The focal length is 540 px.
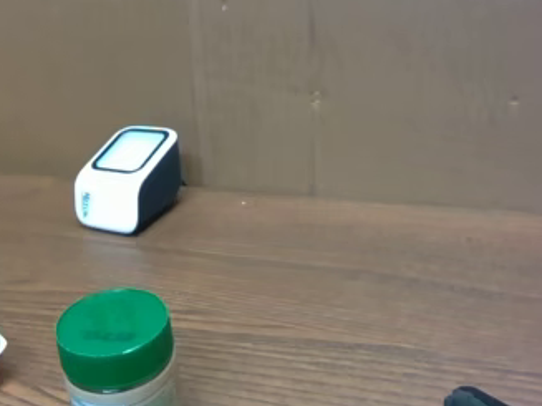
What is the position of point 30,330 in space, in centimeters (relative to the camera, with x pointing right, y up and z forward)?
(-20.2, -10.8, 42.5)

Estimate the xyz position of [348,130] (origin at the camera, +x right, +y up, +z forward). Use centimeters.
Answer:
(8.3, 8.1, 62.2)

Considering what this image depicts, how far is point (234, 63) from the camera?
2.065 feet

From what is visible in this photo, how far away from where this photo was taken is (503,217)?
0.593 meters

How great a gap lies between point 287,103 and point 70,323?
0.404 meters

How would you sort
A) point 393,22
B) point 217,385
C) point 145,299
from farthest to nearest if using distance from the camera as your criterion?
point 393,22 → point 217,385 → point 145,299

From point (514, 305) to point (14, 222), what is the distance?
53.6 cm

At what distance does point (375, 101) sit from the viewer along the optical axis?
0.603 metres

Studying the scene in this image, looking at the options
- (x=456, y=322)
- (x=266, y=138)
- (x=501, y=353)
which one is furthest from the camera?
(x=266, y=138)

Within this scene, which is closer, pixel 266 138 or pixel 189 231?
pixel 189 231

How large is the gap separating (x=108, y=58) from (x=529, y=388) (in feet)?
1.881

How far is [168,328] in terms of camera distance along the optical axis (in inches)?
11.68

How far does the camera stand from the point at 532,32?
0.540 metres

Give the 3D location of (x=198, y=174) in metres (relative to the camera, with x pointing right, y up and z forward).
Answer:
(-0.097, 0.037, 0.700)

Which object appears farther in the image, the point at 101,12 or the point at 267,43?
the point at 101,12

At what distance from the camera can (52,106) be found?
0.736m

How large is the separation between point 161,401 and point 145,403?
0.012m

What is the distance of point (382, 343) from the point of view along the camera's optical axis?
16.09 inches

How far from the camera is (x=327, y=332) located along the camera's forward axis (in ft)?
1.382

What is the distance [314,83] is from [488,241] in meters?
0.240

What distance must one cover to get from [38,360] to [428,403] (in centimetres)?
27.9

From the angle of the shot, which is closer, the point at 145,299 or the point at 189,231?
the point at 145,299

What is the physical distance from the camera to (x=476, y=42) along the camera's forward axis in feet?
1.821
